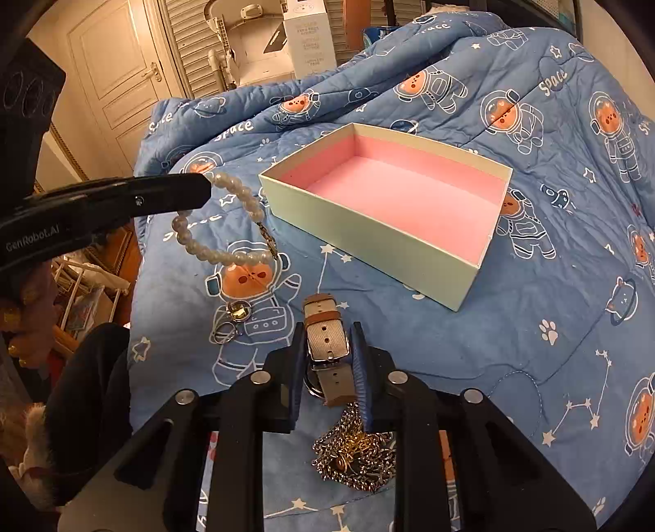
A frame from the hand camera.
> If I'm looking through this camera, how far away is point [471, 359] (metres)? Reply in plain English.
Estimated at 0.136 m.
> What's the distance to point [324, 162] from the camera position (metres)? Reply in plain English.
The camera is 0.278 m from point [324, 162].
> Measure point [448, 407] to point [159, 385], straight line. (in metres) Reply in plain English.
About 0.187 m apart.
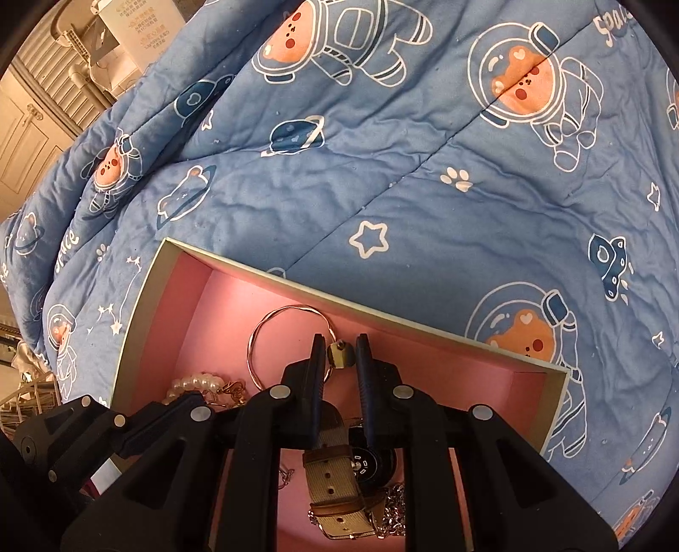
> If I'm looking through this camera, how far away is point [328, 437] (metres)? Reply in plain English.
Estimated at 0.079 m.
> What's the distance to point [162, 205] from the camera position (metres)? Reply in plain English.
The camera is 0.183 m from point [162, 205].
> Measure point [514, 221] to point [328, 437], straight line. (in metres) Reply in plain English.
About 0.153 m apart.
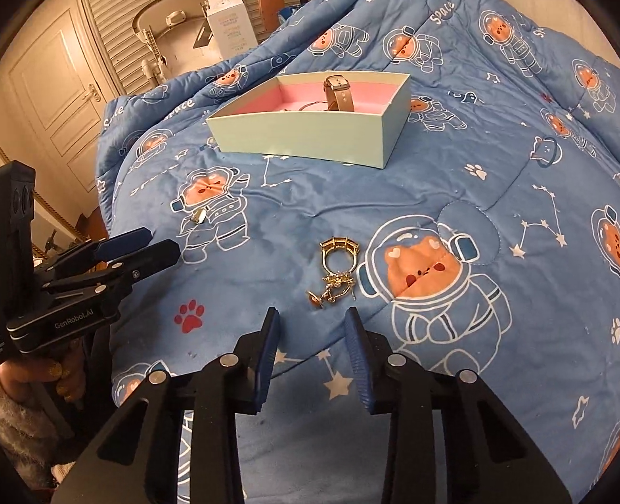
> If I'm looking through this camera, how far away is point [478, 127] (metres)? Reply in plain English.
Estimated at 0.203 m.
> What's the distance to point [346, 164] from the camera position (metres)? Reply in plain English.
The camera is 0.197 m from point [346, 164].
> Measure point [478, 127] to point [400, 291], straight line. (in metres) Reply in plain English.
About 0.230 m apart.
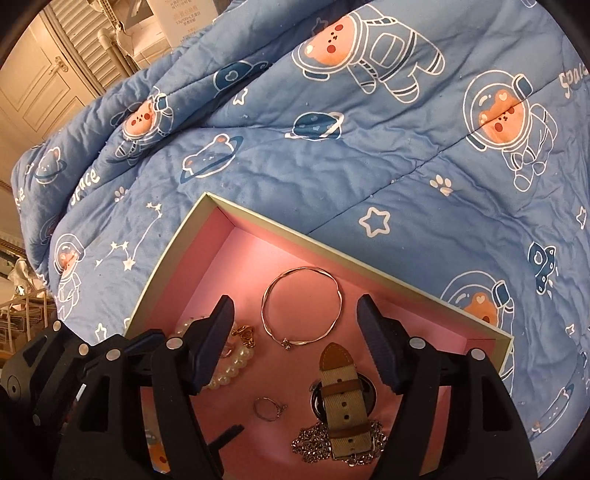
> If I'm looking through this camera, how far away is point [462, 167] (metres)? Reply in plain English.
Estimated at 0.143 m.
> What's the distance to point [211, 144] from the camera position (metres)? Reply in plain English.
The camera is 0.200 m from point [211, 144].
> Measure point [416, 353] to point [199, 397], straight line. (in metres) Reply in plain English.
About 0.149 m apart.
